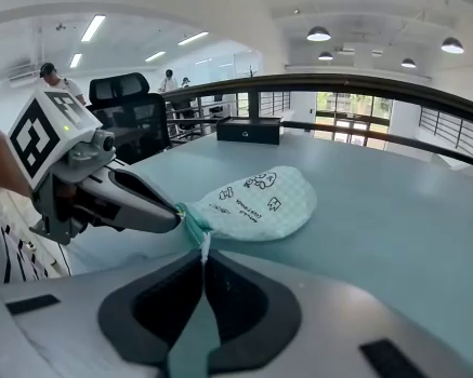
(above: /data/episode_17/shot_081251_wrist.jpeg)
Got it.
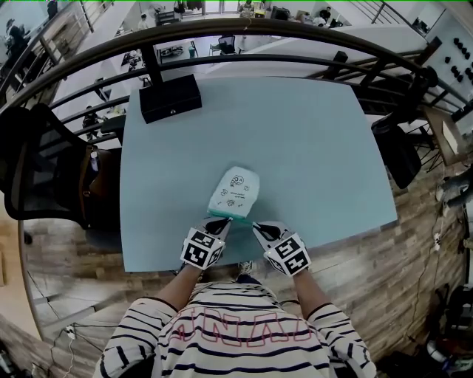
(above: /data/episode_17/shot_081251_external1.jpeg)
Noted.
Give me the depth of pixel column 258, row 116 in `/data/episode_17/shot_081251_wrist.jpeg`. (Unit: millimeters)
851 millimeters

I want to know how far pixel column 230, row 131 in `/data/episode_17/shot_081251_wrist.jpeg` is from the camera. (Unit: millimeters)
620 millimeters

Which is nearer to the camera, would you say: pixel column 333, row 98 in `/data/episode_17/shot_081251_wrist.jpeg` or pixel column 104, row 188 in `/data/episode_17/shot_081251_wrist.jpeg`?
Pixel column 104, row 188 in `/data/episode_17/shot_081251_wrist.jpeg`

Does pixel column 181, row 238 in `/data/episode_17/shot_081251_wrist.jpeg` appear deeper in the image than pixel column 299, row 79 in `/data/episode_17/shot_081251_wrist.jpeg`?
No

